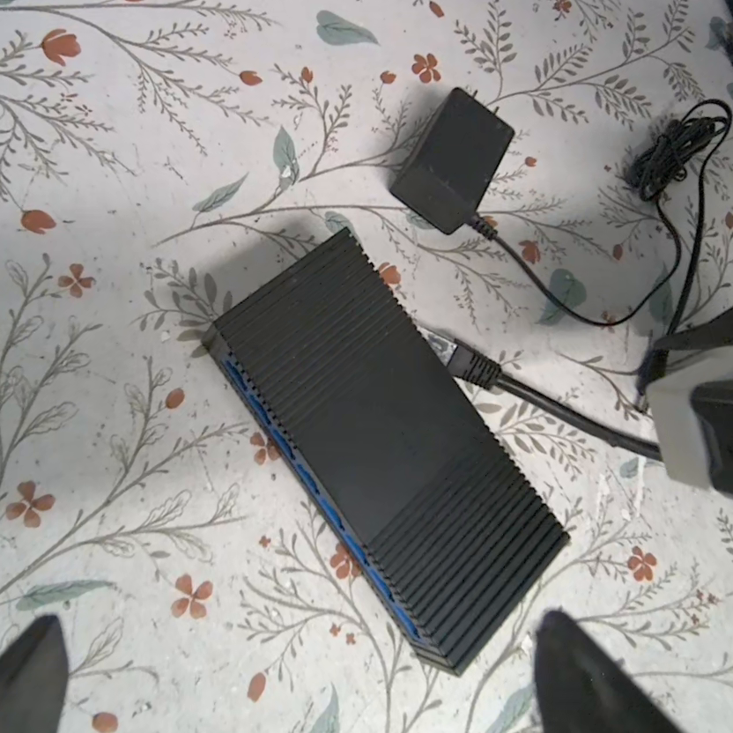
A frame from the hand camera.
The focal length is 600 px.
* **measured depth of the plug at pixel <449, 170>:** 255 mm
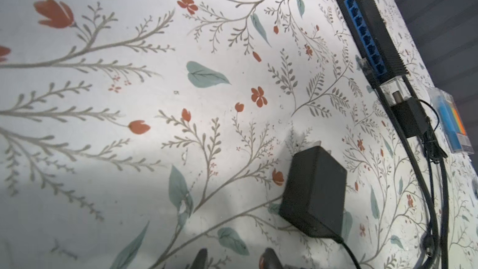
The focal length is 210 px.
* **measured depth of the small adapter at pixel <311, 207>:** 127 mm
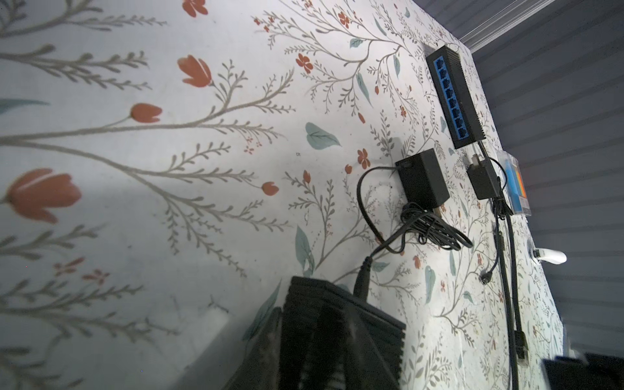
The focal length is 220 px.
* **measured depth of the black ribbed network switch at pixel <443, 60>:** 323 mm
